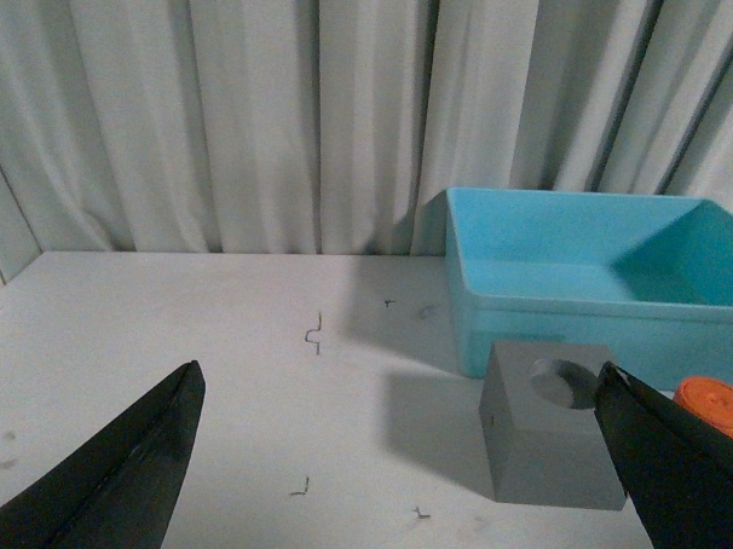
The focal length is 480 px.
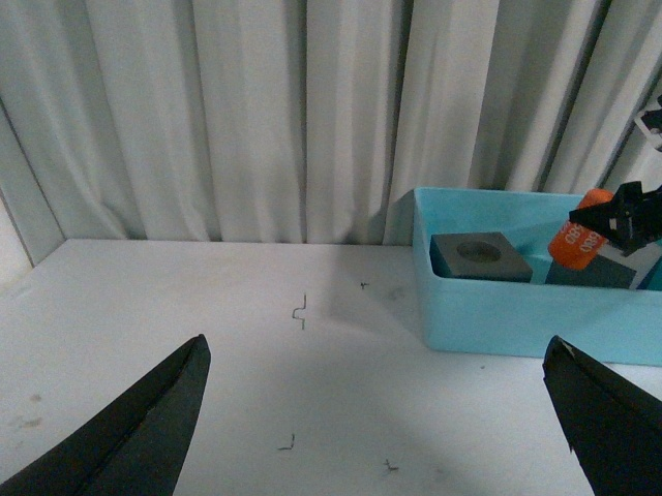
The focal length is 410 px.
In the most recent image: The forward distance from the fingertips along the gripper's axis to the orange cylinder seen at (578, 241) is thirty-two centimetres.
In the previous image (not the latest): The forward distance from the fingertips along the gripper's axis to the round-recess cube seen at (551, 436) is fourteen centimetres.
